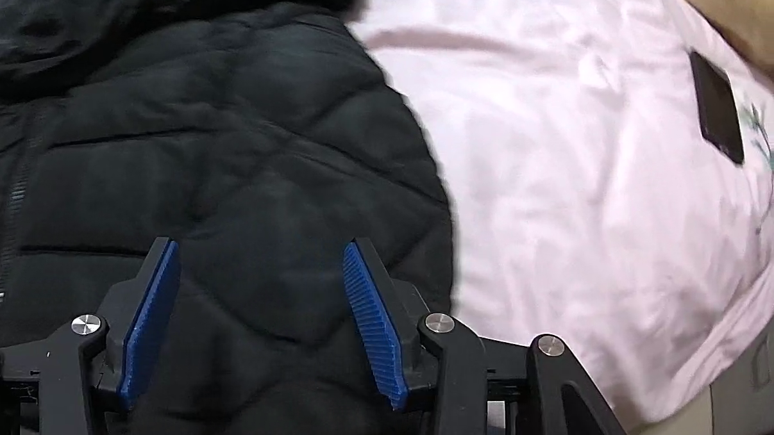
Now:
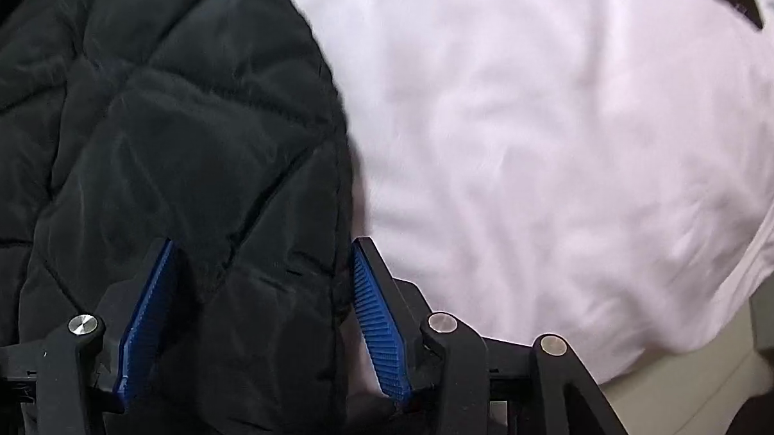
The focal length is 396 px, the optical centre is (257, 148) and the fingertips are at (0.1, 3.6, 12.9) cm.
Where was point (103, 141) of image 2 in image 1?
[261, 189]
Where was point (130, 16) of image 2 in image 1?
[284, 91]
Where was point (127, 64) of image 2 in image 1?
[282, 130]
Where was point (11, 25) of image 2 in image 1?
[136, 56]
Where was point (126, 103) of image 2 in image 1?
[287, 164]
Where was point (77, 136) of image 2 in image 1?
[229, 178]
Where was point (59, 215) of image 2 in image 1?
[215, 241]
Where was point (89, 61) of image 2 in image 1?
[239, 117]
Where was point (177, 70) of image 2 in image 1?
[334, 146]
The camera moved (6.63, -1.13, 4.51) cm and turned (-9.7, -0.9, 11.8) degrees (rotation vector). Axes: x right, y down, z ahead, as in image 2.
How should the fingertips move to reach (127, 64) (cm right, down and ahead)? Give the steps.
In image 1: (282, 130)
Lens distortion: small
Without the rotation = (282, 130) rotated by (9.7, 0.9, -11.8) degrees = (278, 57)
Shift in x = 278 - 127 = 151 px
Pixels from centre = 278 - 257 = 21 px
Depth = (focal length * move right - pixels from centre * move ahead) / shift = (396 * 6.63 - 21 * 4.51) / 151 = (2625.48 - 94.71) / 151 = 2530.77 / 151 = 16.8 cm
Right of the camera ~ -5.9 cm
Down from the camera ~ -3.8 cm
Offset = (right, down, depth) - fingertips = (-5.9, -3.8, 16.8) - (0.1, 3.6, 12.9) = (-6.0, -7.4, 3.9) cm
Would the fingertips close on that exact spot? no
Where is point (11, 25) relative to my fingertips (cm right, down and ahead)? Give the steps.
In image 1: (136, 56)
Lens distortion: too large to triangulate
Depth by eye ~ 22.7 cm
Right of the camera ~ -17.2 cm
Down from the camera ~ -8.6 cm
Offset = (right, down, depth) - fingertips = (-17.2, -8.6, 22.7) - (0.1, 3.6, 12.9) = (-17.3, -12.2, 9.8) cm
Would the fingertips close on that exact spot? no
